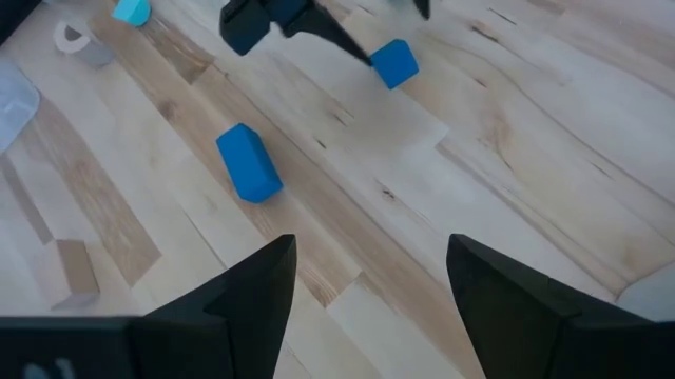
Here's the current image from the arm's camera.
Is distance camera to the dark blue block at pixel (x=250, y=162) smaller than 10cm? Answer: No.
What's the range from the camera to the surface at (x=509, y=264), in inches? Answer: The surface at (x=509, y=264) sits about 3.2in away.
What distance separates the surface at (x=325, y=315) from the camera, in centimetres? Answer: Estimated at 27.5cm.
